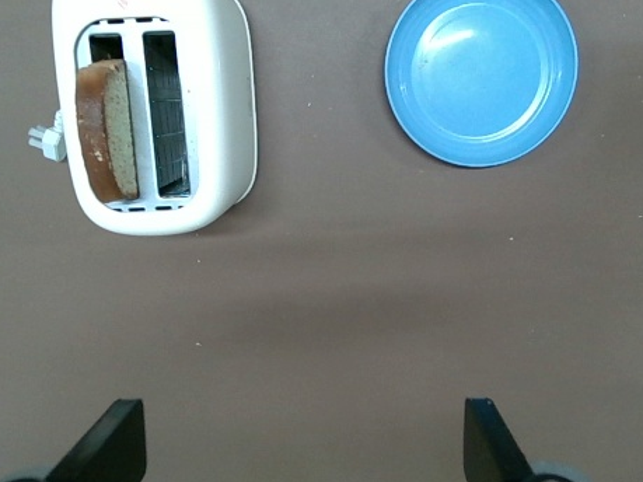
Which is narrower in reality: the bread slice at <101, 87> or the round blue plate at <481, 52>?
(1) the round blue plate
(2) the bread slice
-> 2
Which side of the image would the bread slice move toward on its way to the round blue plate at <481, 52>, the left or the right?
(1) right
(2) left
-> 1
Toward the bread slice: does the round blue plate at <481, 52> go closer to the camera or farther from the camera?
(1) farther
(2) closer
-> 2
